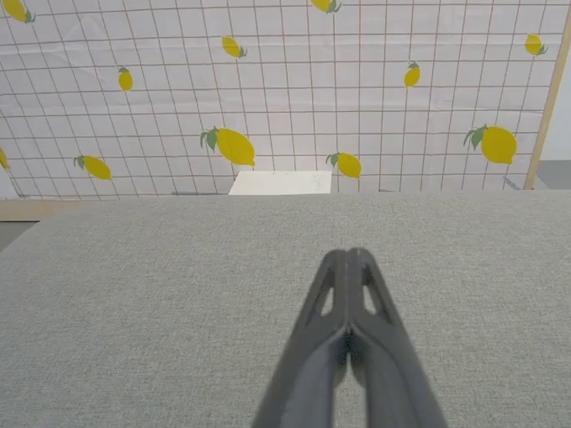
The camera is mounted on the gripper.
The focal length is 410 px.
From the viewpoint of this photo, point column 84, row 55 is 0.87 metres away.
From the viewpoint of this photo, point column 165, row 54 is 0.85 metres away.
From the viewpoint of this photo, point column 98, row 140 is 0.97 metres away.
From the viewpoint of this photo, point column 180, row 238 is 0.39 metres away.
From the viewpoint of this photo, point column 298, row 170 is 0.95 metres away.
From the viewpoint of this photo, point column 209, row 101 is 0.89 metres away.
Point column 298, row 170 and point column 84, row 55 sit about 0.48 metres from each other.
